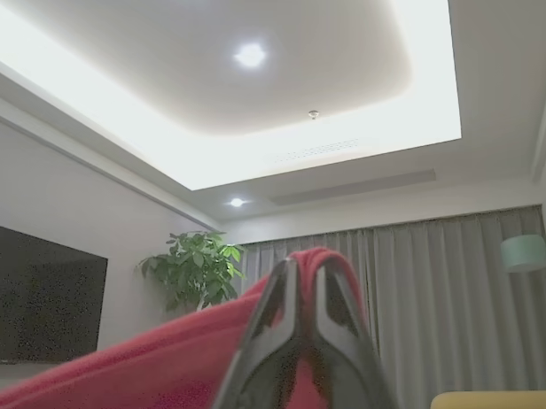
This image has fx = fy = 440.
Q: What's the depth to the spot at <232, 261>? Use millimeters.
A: 3725
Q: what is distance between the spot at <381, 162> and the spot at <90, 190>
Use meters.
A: 2.131
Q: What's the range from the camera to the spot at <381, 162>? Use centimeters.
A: 333.5
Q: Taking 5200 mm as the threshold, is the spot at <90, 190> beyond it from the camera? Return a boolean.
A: false
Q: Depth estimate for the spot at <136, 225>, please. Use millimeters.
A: 3501
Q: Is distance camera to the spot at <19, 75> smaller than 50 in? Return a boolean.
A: false
